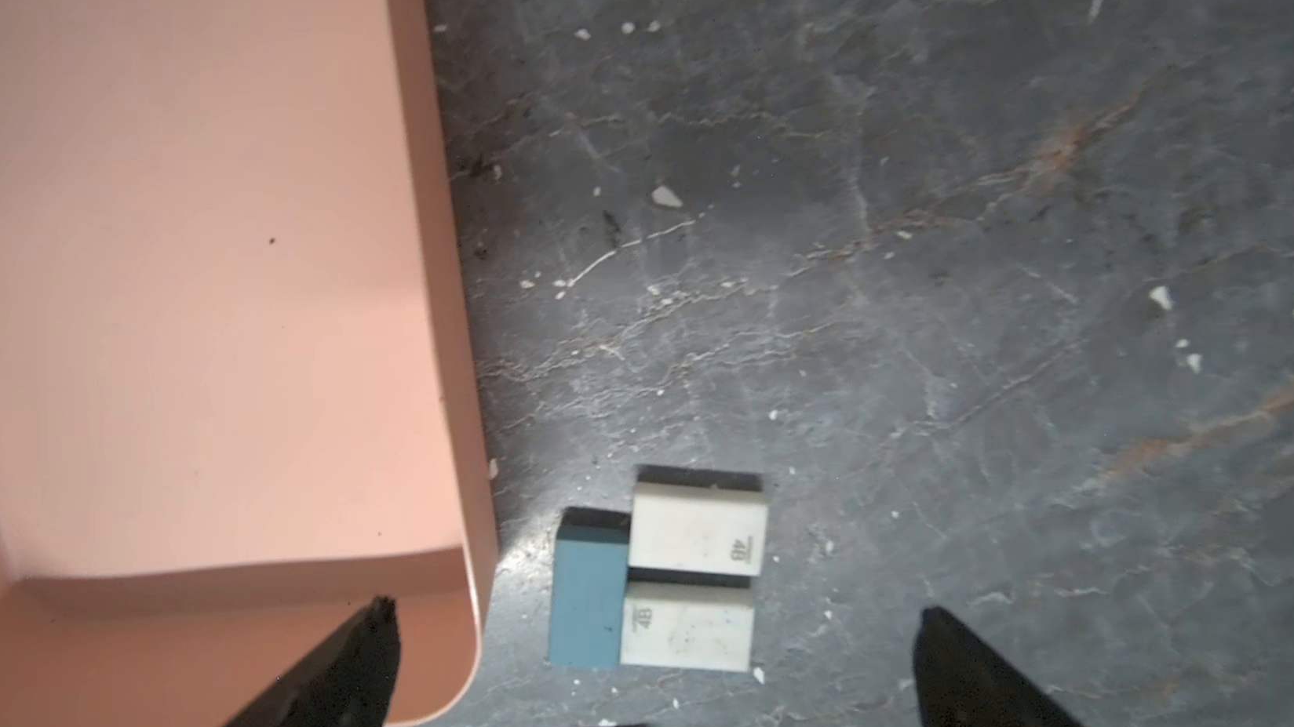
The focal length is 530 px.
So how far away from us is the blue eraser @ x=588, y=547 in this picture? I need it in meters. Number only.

0.176

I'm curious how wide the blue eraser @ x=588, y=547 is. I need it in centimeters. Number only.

2.4

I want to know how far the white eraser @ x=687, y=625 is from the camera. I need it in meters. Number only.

0.182

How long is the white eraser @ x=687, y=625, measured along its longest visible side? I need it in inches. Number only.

1.7

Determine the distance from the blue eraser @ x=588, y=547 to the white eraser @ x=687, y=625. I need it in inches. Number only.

1.7

